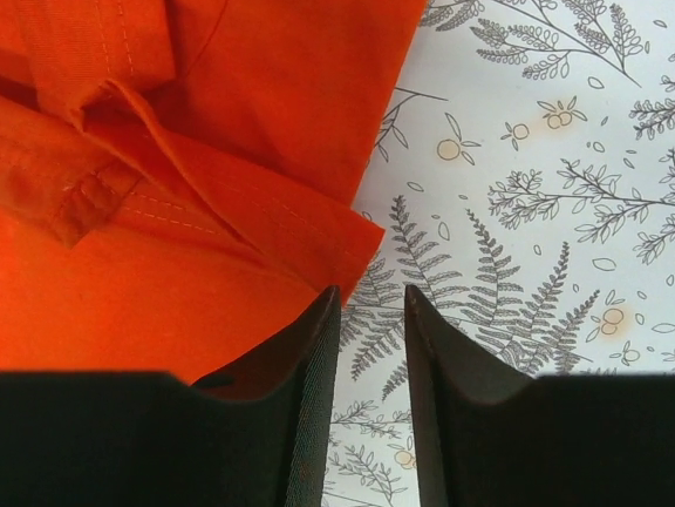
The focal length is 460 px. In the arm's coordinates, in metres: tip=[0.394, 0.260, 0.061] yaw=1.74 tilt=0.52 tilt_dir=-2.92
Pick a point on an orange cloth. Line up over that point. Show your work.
Orange cloth: at (193, 95)
Going straight down, the gripper lands at: (376, 245)
Offset right in the image ≈ -0.064 m
Offset up in the image ≈ 0.061 m
Image right, in the arm's axes = (cos(yaw), sin(yaw)) = (cos(1.74), sin(1.74)) = (-0.168, 0.986)
Image up, in the arm's axes = (-sin(yaw), cos(yaw)) = (-0.986, -0.168)
Move = offset right × image right + offset up × image up = -0.064 × (-0.168, 0.986) + 0.061 × (-0.986, -0.168) = (-0.049, -0.073) m
Goal = tip + move = (0.394, 0.260) + (-0.049, -0.073) = (0.345, 0.187) m
Length of the move = √((-0.049)² + (-0.073)²) = 0.088 m
Lined up before the move (within 0.02 m)? 0.088 ≥ 0.02, so no
